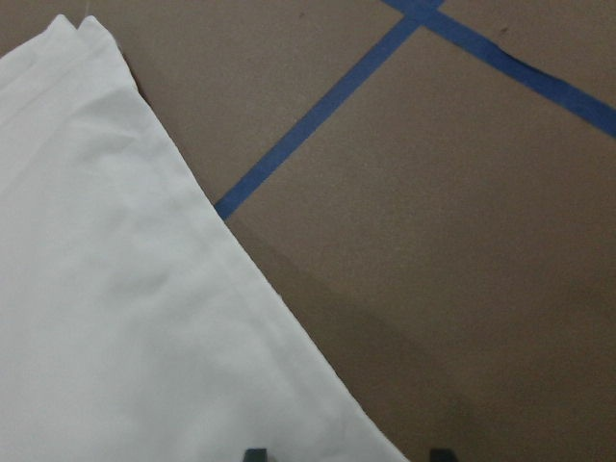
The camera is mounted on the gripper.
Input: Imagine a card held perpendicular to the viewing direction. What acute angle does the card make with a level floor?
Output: Roughly 26 degrees.
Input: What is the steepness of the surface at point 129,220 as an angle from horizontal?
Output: Roughly 8 degrees.
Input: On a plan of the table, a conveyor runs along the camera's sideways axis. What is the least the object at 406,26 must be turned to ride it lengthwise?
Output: Roughly 42 degrees.
